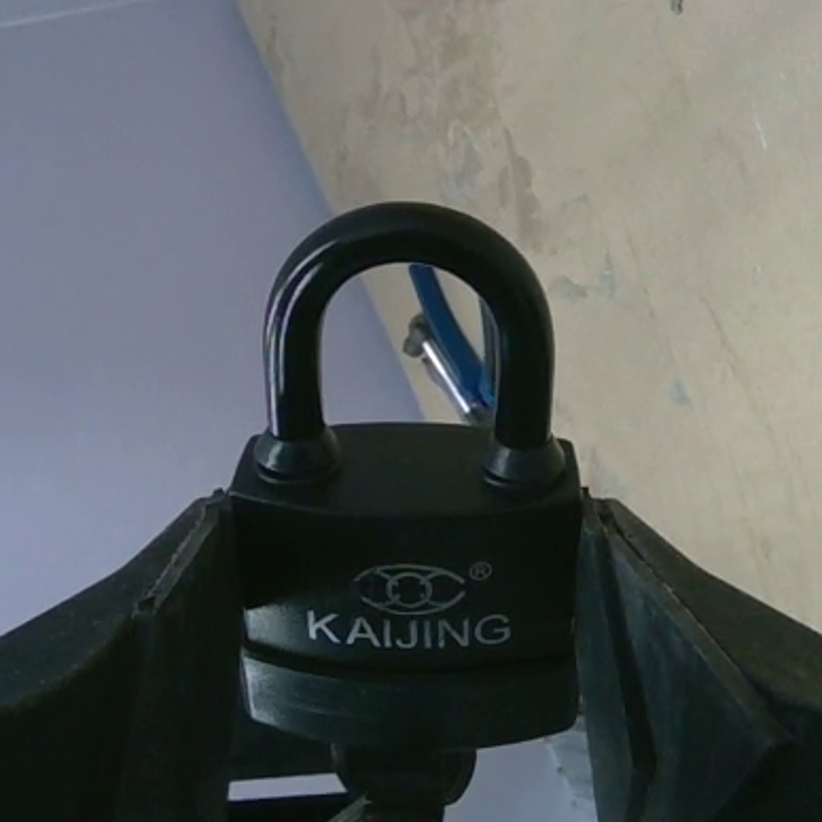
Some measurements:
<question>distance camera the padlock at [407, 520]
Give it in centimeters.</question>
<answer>Roughly 13.4cm.</answer>
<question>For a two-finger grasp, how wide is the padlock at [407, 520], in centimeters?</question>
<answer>5.3cm or so.</answer>
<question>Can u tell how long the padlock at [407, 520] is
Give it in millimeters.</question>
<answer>I'd say 83mm.</answer>
